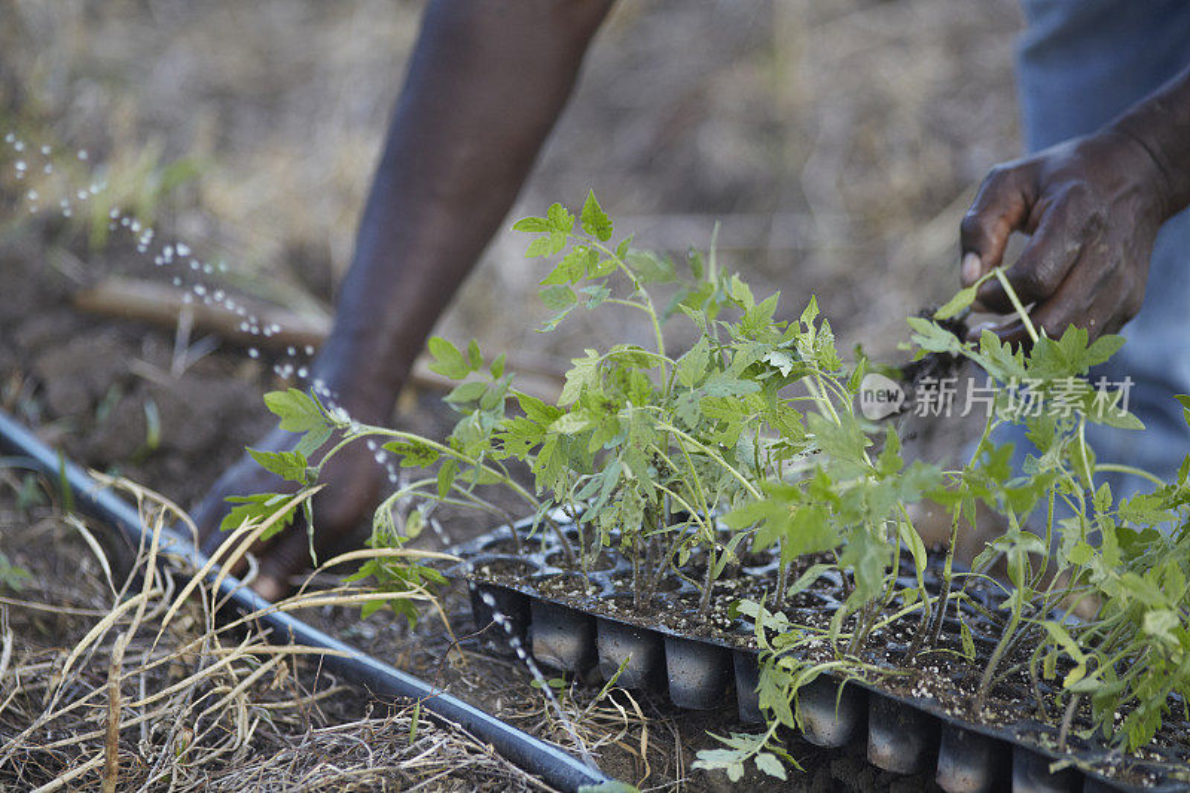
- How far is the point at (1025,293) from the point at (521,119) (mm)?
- approx 366 millimetres
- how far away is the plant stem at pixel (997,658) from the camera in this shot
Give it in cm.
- About 71.4 centimetres.
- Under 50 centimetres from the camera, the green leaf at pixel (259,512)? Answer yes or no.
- no
